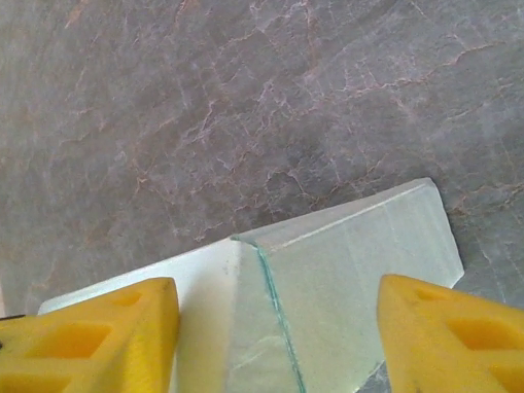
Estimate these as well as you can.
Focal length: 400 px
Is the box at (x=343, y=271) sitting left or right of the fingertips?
right
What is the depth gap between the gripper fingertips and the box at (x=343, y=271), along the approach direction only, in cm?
about 0.8 cm
